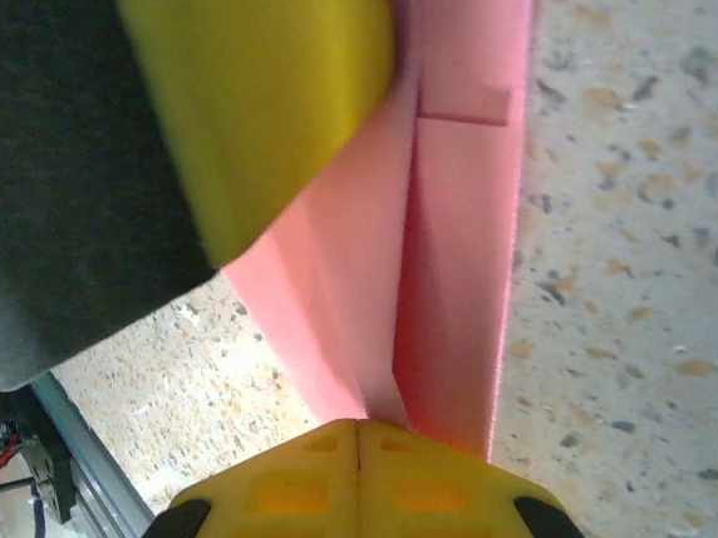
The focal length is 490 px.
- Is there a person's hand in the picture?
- No, none is visible.
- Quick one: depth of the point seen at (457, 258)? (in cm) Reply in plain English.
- The point seen at (457, 258) sits about 7.4cm away.
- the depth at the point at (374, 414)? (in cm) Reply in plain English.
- 9.0cm from the camera.
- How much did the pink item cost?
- The photo can't tell me that.
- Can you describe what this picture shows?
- Yellow gripper fingers are at the bottom edge, near a folded pink item on a pale speckled surface, with a yellow and dark gray object at the upper left.
